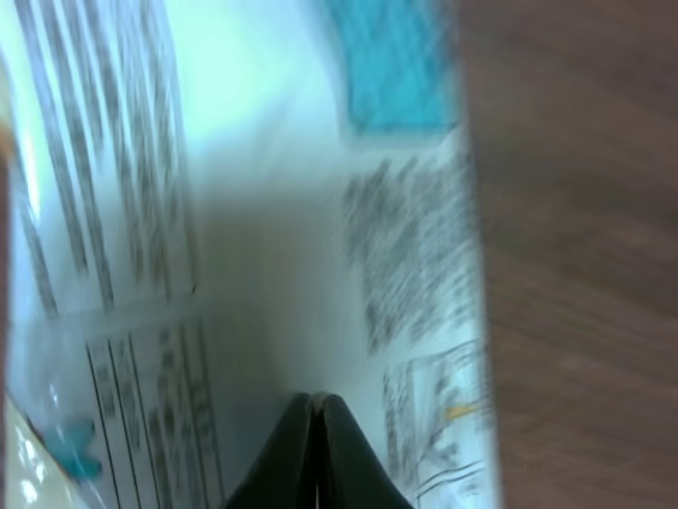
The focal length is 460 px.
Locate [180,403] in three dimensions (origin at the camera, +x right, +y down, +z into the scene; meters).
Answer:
(-0.044, 0.041, 0.123)

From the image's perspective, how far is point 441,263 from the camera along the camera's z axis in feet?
0.445

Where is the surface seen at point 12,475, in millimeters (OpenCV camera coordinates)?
(-92, 62, 123)

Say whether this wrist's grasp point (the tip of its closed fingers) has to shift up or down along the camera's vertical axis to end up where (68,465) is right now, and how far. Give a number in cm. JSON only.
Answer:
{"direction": "down", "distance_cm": 2.3}

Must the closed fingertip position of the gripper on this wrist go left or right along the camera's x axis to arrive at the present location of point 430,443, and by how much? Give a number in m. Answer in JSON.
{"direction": "right", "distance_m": 0.032}

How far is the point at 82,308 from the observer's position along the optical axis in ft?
0.391

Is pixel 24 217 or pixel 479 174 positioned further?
pixel 479 174

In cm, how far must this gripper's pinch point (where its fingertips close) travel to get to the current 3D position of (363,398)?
3.9

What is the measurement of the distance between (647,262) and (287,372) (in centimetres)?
11.8

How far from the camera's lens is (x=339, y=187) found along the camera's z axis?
0.129 m

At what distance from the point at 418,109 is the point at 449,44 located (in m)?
0.023

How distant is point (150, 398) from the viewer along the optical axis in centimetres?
12.2

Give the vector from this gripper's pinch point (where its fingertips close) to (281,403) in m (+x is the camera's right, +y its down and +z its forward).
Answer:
(-0.011, 0.007, 0.032)

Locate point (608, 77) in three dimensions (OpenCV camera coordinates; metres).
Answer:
(0.083, -0.055, 0.145)

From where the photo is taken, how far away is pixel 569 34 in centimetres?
14.2

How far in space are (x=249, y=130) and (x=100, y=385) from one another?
3.14 inches

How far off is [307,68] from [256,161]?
0.030 meters

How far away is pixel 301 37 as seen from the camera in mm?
127

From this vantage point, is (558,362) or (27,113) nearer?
(27,113)

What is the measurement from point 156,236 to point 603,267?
0.135m

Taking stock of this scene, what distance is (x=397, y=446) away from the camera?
0.134m

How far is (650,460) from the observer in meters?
0.152

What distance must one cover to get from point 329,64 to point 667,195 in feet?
0.374

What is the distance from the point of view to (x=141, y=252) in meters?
0.121

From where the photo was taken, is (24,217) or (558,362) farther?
(558,362)
